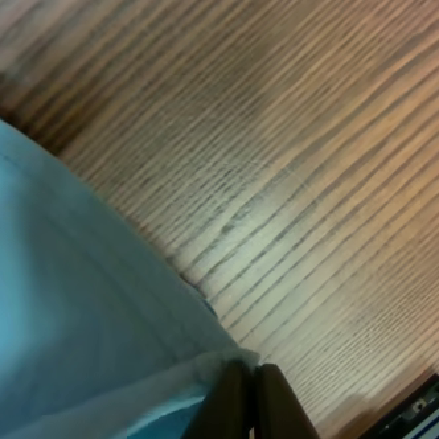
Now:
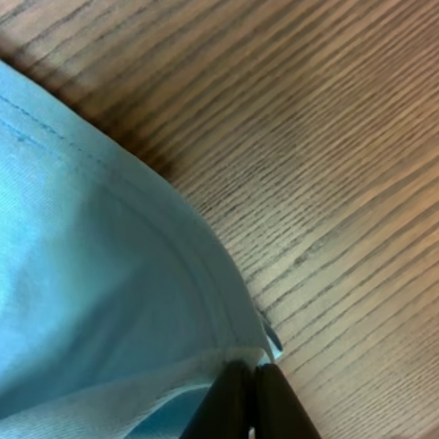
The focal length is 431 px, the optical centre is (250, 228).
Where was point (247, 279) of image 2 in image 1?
[174, 253]
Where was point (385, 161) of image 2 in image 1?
[302, 119]
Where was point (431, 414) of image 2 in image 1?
[383, 370]
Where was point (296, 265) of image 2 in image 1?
[224, 233]
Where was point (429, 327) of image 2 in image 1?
[369, 284]
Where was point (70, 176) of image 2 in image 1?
out of view
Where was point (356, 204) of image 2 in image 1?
[278, 165]
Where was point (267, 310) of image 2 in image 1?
[200, 283]
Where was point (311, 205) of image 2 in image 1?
[230, 170]
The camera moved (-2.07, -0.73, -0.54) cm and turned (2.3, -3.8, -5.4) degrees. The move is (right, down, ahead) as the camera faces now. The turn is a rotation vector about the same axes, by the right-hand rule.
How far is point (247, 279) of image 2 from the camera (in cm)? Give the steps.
In image 1: (174, 253)
Lens distortion: small
With the camera's turn undone = (174, 253) rotated by (-2.3, 3.8, 5.4) degrees = (200, 264)
Disparity in x = 200 − 247 = -47 px
Pixels from centre = 200 − 250 = -50 px
Depth = (focal length × move right − pixels from centre × move ahead) / disparity = (431 × (-2.07) − (-50) × (-0.54)) / (-47) = (-892.17 − 27) / (-47) = -919.17 / (-47) = 19.6 cm
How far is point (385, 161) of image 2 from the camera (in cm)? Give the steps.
In image 1: (302, 119)
Lens distortion: small
With the camera's turn undone = (302, 119) rotated by (-2.3, 3.8, 5.4) degrees = (340, 143)
Disparity in x = 340 − 385 = -45 px
Pixels from centre = 340 − 250 = 90 px
Depth = (focal length × move right − pixels from centre × move ahead) / disparity = (431 × (-2.07) − 90 × (-0.54)) / (-45) = (-892.17 − (-48.6)) / (-45) = -843.57 / (-45) = 18.7 cm
